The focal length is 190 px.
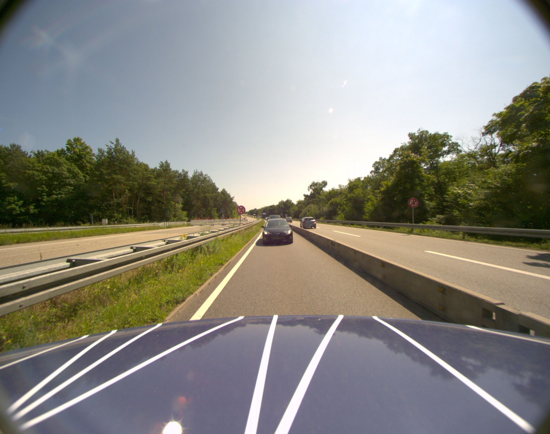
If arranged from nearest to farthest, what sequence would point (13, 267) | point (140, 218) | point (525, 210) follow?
point (13, 267) → point (525, 210) → point (140, 218)

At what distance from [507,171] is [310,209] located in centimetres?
5482

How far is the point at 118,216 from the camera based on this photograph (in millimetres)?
33976

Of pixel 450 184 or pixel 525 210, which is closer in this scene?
pixel 525 210

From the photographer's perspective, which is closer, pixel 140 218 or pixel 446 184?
pixel 446 184

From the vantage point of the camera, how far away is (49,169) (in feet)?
100

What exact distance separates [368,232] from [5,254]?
21.7m

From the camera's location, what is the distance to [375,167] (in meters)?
47.0

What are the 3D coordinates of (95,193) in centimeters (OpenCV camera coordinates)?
(-2983, -426, 3183)

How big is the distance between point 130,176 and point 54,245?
27672mm

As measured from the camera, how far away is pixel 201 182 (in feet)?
213

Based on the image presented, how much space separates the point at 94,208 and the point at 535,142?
179 feet

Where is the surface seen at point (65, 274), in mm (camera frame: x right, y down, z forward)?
(-3330, 871, 3057)

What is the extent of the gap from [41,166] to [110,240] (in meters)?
32.0

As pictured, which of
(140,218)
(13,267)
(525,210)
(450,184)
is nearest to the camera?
(13,267)

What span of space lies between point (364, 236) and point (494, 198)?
25.1 ft

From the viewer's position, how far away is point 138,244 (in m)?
10.4

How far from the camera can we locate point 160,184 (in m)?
45.7

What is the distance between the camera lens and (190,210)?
191 feet

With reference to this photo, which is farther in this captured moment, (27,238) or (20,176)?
(20,176)

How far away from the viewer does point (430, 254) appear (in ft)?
25.7

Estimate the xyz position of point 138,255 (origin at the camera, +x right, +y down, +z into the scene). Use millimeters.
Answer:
(-3123, 811, 4366)

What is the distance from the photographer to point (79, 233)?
14672 mm
